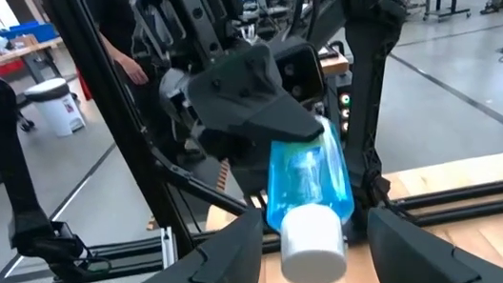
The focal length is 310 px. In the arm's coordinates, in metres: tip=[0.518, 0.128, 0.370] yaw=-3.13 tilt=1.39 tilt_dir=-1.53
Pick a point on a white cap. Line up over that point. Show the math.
White cap: pixel (313, 257)
Where the gripper would land: (320, 222)
Offset right in the picture ≈ -0.003 m
Offset up in the picture ≈ -0.016 m
Picture right, in the arm's axes = (cos(yaw), sin(yaw)) = (cos(-3.13), sin(-3.13)) = (-1.000, -0.012)
Picture up, in the arm's axes = (-sin(yaw), cos(yaw)) = (0.012, -1.000)
Move = offset right × picture right + offset up × picture up = -0.003 × (-1.000, -0.012) + (-0.016) × (0.012, -1.000) = (0.003, 0.016) m
Target = tip + move = (0.518, 0.128) + (0.003, 0.016) = (0.521, 0.144) m
Length of the move = √(0.003² + 0.016²) = 0.016 m
Already lined up (within 0.02 m)? 0.016 < 0.02, so yes
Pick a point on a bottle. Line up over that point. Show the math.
Bottle: pixel (311, 205)
Where the gripper would land: (320, 222)
Offset right in the picture ≈ -0.002 m
Offset up in the picture ≈ 0.008 m
Picture right, in the arm's axes = (cos(yaw), sin(yaw)) = (cos(-3.13), sin(-3.13)) = (-1.000, -0.012)
Picture up, in the arm's axes = (-sin(yaw), cos(yaw)) = (0.012, -1.000)
Move = offset right × picture right + offset up × picture up = -0.002 × (-1.000, -0.012) + 0.008 × (0.012, -1.000) = (0.002, -0.008) m
Target = tip + move = (0.518, 0.128) + (0.002, -0.008) = (0.520, 0.120) m
Length of the move = √(0.002² + (-0.008)²) = 0.008 m
Already lined up (within 0.02 m)? 0.008 < 0.02, so yes
